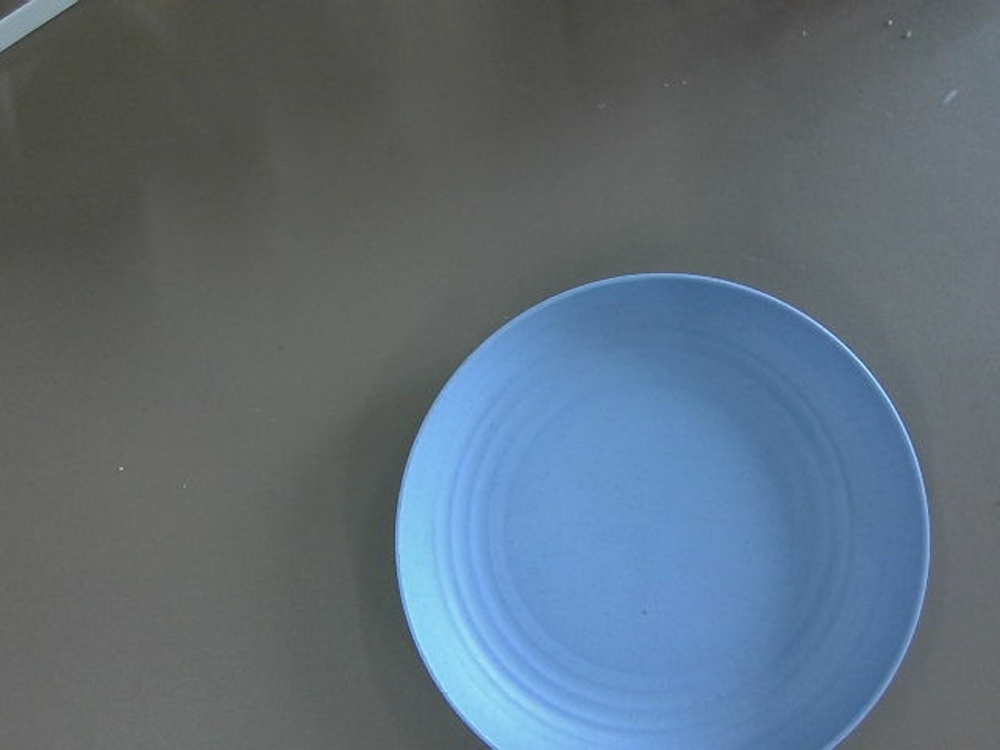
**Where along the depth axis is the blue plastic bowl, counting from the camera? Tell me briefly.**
329 mm, roughly.

